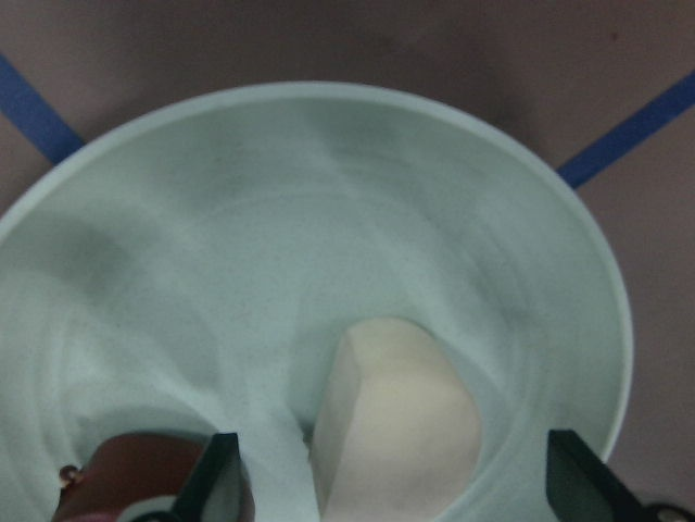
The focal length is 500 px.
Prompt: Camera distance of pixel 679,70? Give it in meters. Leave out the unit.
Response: 0.152

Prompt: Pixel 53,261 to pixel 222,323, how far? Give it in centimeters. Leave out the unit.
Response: 4.8

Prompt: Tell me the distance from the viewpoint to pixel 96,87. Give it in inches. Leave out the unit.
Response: 5.0

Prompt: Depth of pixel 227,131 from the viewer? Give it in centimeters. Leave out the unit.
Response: 11.8

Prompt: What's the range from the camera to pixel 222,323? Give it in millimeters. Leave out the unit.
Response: 152

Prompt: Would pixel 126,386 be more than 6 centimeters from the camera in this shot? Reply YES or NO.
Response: YES

